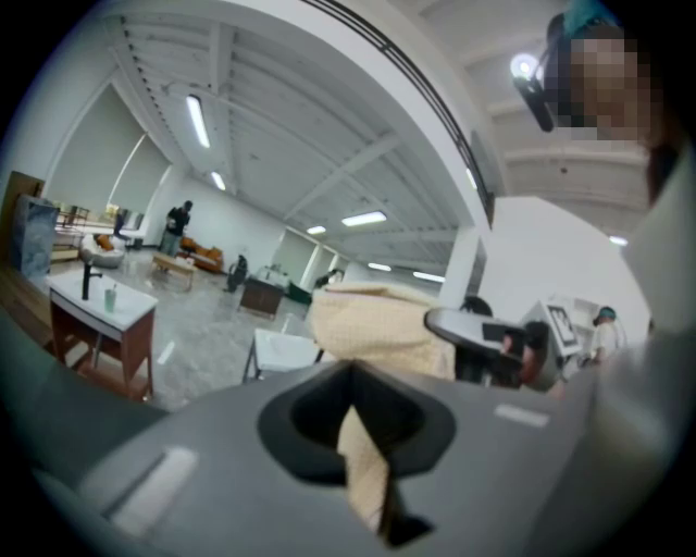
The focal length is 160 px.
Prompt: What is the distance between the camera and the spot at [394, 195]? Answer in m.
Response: 2.382

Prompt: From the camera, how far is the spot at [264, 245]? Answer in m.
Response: 4.794

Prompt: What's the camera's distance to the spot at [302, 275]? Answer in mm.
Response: 5387

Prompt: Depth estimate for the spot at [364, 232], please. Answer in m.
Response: 4.409

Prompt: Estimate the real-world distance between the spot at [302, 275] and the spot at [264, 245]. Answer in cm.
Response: 158.6

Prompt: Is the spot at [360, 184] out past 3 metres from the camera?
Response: Nope

